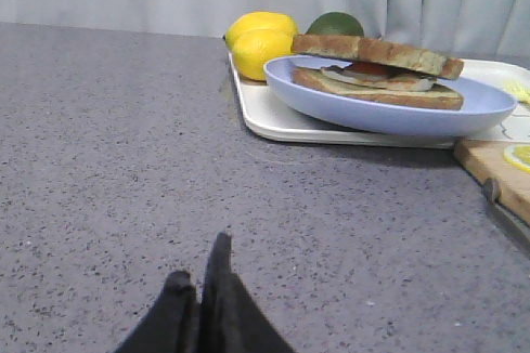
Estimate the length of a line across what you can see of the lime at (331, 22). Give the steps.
Actual size ≈ 5.4 cm
Endpoints: (314, 22), (360, 24)
Size in pixels = √((360 - 314)² + (24 - 22)²) = 46 px
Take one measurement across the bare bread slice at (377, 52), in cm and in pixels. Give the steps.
Actual size ≈ 15.7 cm
Endpoints: (294, 39), (462, 67)
Size in pixels = √((462 - 294)² + (67 - 39)²) = 170 px
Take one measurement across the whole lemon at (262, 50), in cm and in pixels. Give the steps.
Actual size ≈ 5.5 cm
Endpoints: (262, 29), (262, 80)
Size in pixels = 80 - 29 = 51 px
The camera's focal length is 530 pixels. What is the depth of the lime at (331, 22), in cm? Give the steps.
Depth = focal length × actual size / size in pixels = 530 × 5.4 / 46 = 62.2 cm
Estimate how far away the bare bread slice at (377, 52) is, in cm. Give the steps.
Depth = focal length × actual size / size in pixels = 530 × 15.7 / 170 = 48.9 cm
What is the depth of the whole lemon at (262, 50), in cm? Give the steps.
Depth = focal length × actual size / size in pixels = 530 × 5.5 / 51 = 57.2 cm
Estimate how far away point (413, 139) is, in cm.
45.1
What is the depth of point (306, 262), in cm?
31.1
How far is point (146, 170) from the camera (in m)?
0.40
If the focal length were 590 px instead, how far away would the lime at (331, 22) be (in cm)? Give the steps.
Depth = focal length × actual size / size in pixels = 590 × 5.4 / 46 = 69.3 cm
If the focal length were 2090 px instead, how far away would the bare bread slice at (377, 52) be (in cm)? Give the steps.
Depth = focal length × actual size / size in pixels = 2090 × 15.7 / 170 = 193.0 cm
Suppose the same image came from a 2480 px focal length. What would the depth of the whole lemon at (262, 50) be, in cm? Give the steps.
Depth = focal length × actual size / size in pixels = 2480 × 5.5 / 51 = 267.5 cm
